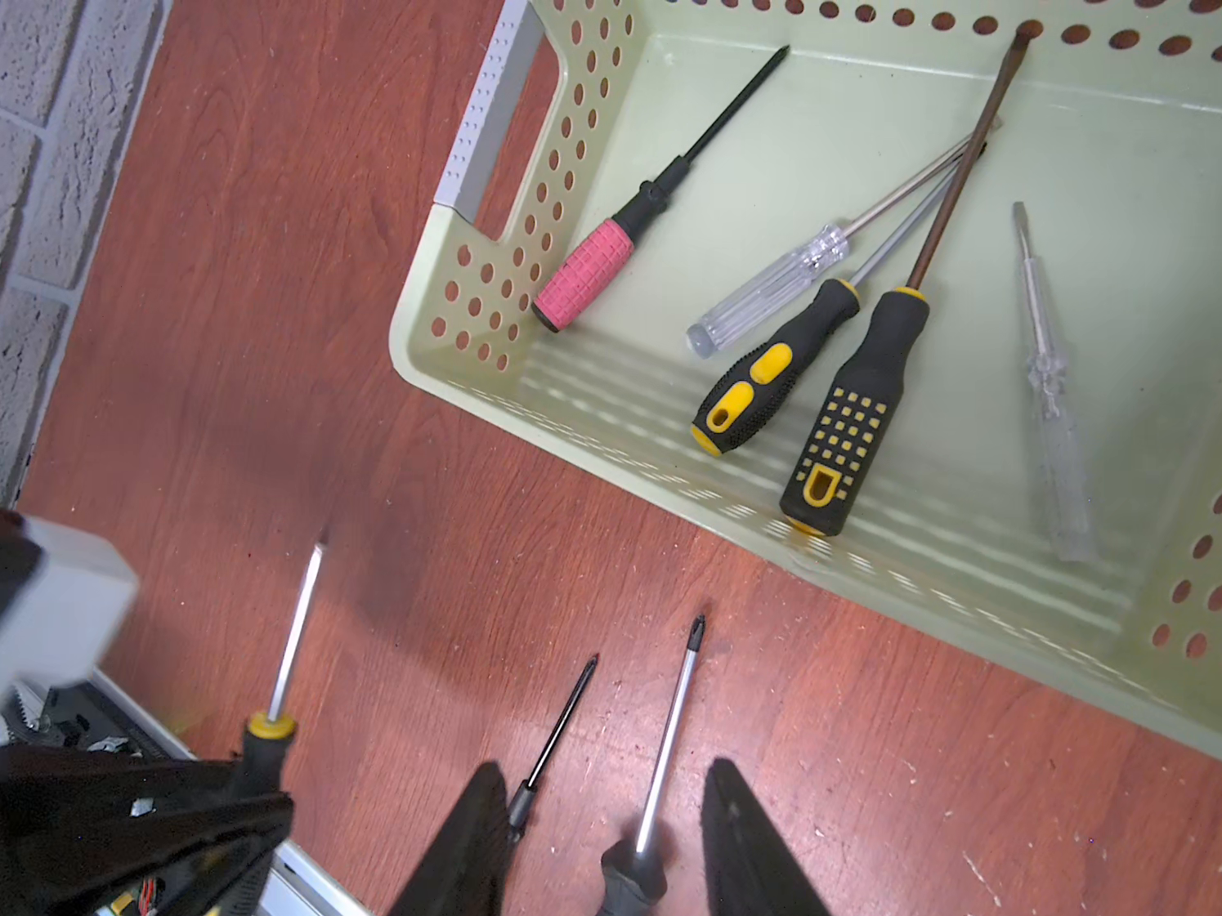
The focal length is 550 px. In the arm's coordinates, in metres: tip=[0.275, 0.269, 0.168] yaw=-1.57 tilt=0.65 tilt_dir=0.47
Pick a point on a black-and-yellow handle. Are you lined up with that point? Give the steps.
Black-and-yellow handle: pixel (747, 396)
Where the gripper would land, going straight down: (734, 645)
Offset right in the picture ≈ 0.010 m
Offset up in the picture ≈ 0.098 m
Picture right, in the arm's axes = (cos(yaw), sin(yaw)) = (cos(-1.57), sin(-1.57)) = (0.001, -1.000)
Picture up, in the arm's axes = (-sin(yaw), cos(yaw)) = (1.000, 0.001)
Move = offset right × picture right + offset up × picture up = 0.010 × (0.001, -1.000) + 0.098 × (1.000, 0.001) = (0.098, -0.010) m
New position = tip + move = (0.275, 0.269) + (0.098, -0.010) = (0.373, 0.259) m
Distance to move = √(0.098² + (-0.010)²) = 0.099 m
Lined up (within 0.02 m)? 0.099 ≥ 0.02, so no
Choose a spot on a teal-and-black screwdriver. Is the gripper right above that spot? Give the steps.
Teal-and-black screwdriver: pixel (633, 866)
Where the gripper would land, going straight down: (734, 645)
Offset right in the picture ≈ -0.042 m
Offset up in the picture ≈ -0.085 m
Picture right, in the arm's axes = (cos(yaw), sin(yaw)) = (cos(-1.57), sin(-1.57)) = (0.001, -1.000)
Picture up, in the arm's axes = (-sin(yaw), cos(yaw)) = (1.000, 0.001)
Move = offset right × picture right + offset up × picture up = -0.042 × (0.001, -1.000) + (-0.085) × (1.000, 0.001) = (-0.085, 0.042) m
New position = tip + move = (0.275, 0.269) + (-0.085, 0.042) = (0.190, 0.311) m
Distance to move = √((-0.085)² + 0.042²) = 0.095 m
Lined up (within 0.02 m)? 0.095 ≥ 0.02, so no
